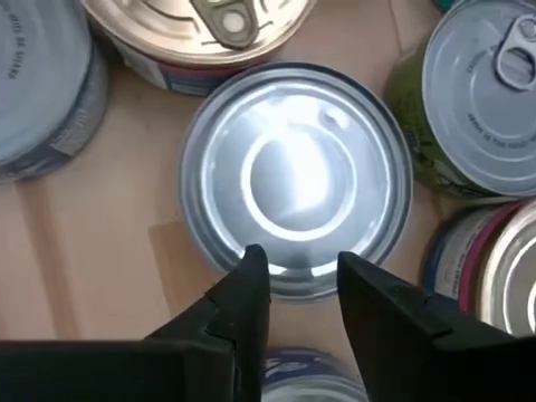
Distance and direction, both horizontal and vertical, from the gripper's aim to the silver-lidded tin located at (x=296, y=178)?
0.3cm left and 1.9cm up
Question for the scene: gripper goes 1cm ahead in its facing direction — is the silver-lidded tin still beyond it?
Yes
